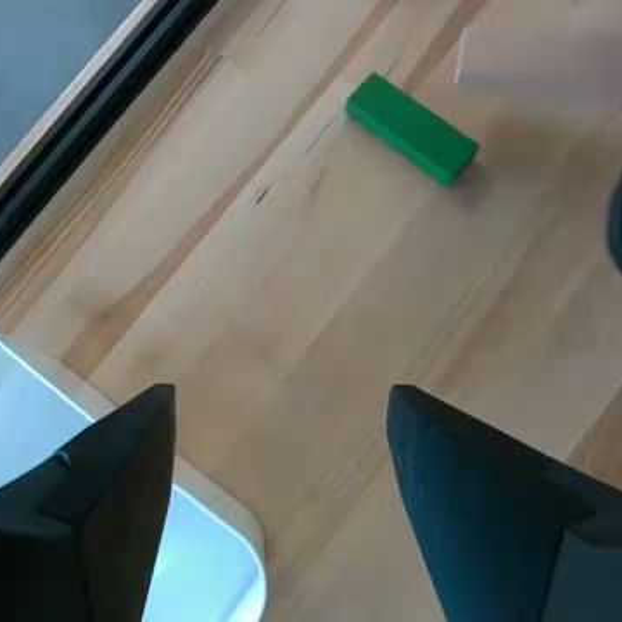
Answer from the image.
**How wide is the green bar, so I know how far to open the claw, in cm?**
About 2.8 centimeters

**The green bar — depth, in cm?**
About 30.9 centimeters

**Let me know the depth of the white tray. I need it in cm.**
About 32.3 centimeters

**How long is the green bar, as best you can tell, in cm?**
About 7.5 centimeters

